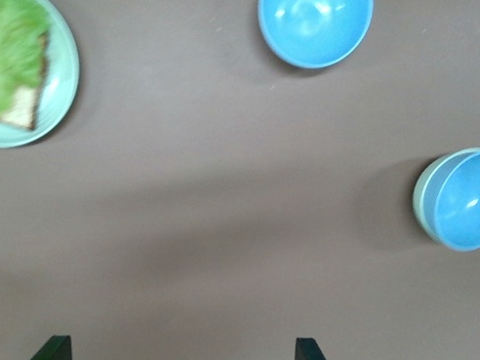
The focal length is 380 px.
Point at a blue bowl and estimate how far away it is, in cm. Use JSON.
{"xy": [315, 8], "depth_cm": 47.8}
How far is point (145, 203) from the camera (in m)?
0.526
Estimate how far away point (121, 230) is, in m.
0.533
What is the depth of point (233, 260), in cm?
55.3
